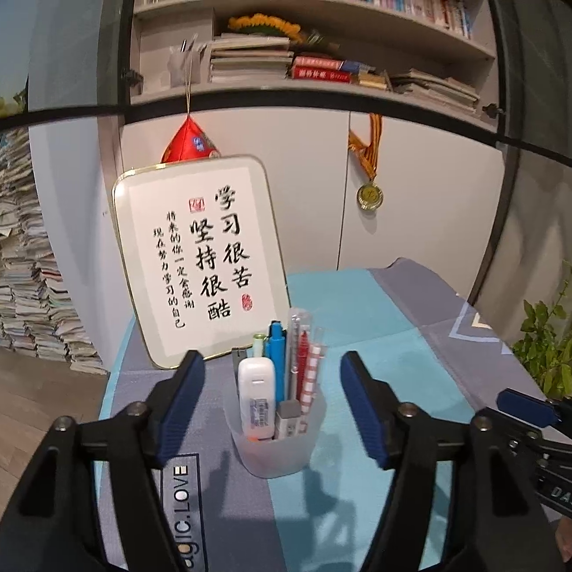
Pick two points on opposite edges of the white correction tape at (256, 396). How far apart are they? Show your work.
Physical span: about 2.5 cm
Opposite edges: (238, 399), (275, 398)
Span in pixels = sqrt((275 - 238)^2 + (399 - 398)^2) = 37 px
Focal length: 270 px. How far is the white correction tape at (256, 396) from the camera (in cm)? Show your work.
Depth = focal length * physical span / span in pixels = 270 * 2.5 / 37 = 18.2 cm
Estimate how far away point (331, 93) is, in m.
0.480
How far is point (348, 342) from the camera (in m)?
0.348
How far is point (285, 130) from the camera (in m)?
0.506
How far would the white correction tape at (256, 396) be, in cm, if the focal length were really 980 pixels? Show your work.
Depth = focal length * physical span / span in pixels = 980 * 2.5 / 37 = 66.2 cm
